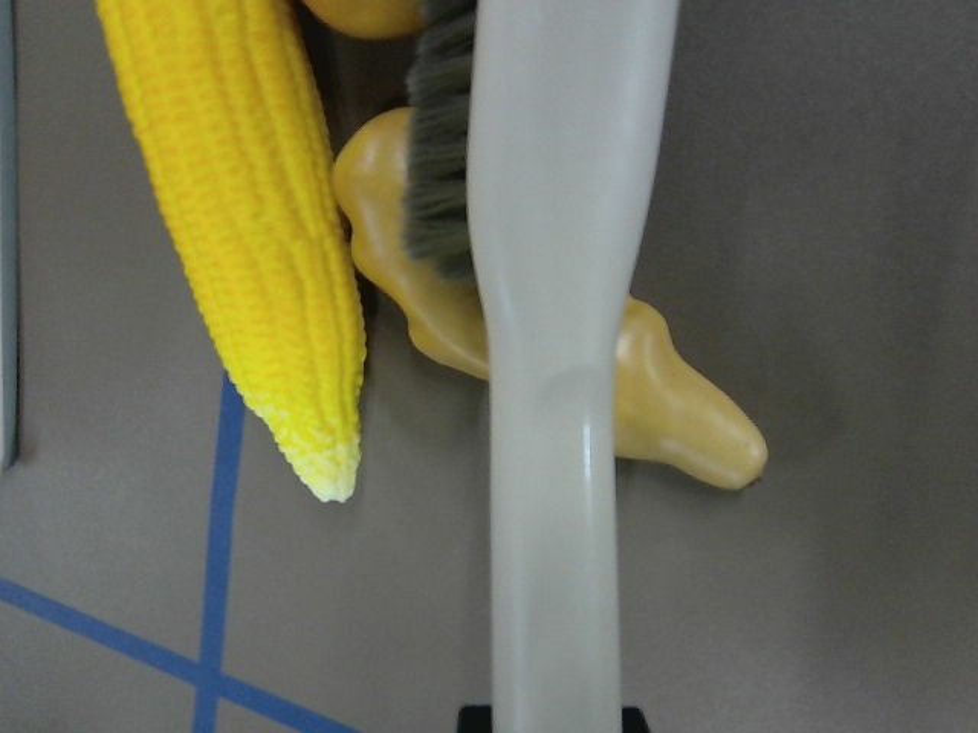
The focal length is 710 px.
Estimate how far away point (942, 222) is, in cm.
16.5
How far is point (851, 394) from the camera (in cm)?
17.6
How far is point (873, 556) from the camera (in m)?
0.180
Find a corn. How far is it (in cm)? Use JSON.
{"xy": [216, 77], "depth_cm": 18.2}
